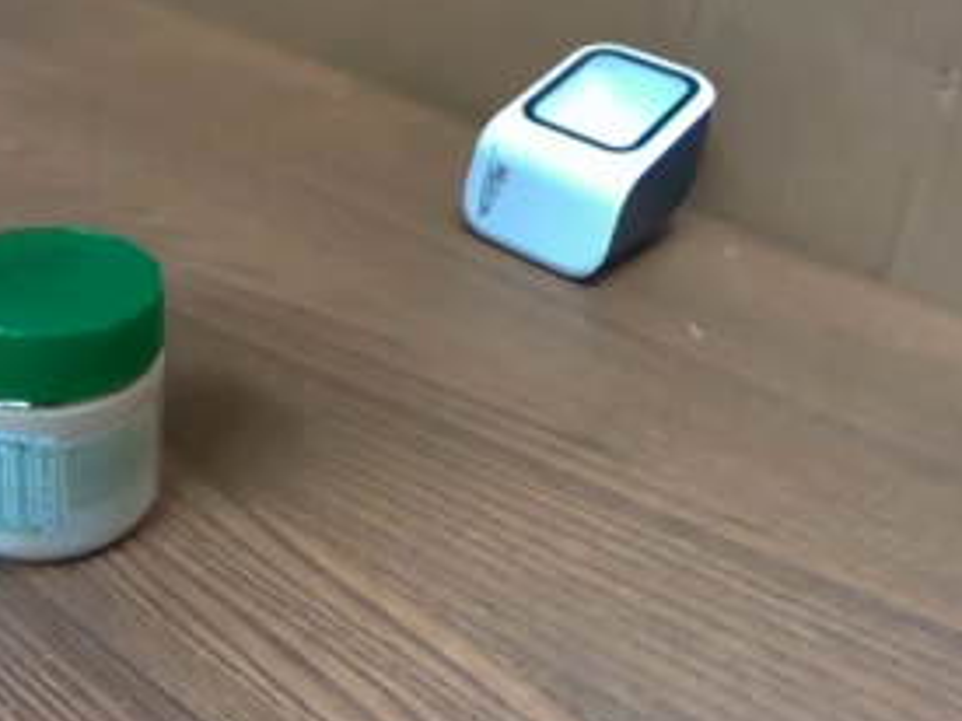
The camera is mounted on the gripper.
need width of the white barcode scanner 10.9 centimetres
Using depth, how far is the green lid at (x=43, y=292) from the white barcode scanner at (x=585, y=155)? 29.8 centimetres
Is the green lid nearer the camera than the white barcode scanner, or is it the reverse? The green lid
